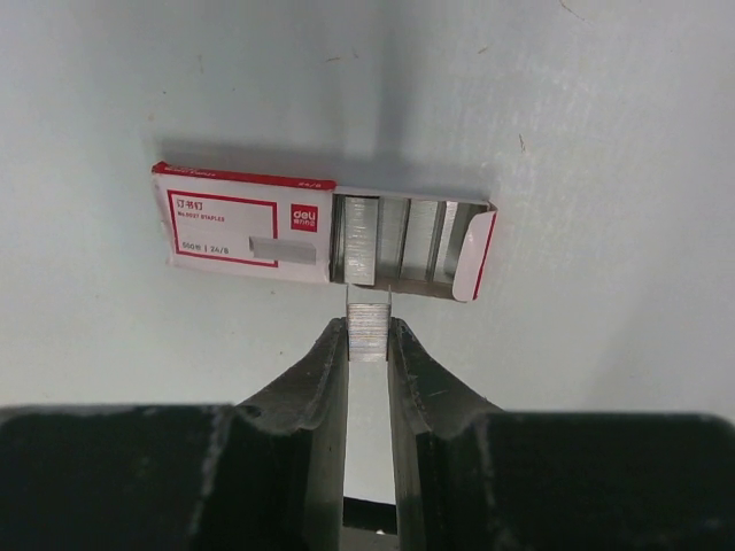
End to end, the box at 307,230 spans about 12.4 cm.
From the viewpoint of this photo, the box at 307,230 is 16.6 cm away.
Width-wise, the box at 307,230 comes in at 4.0 cm.
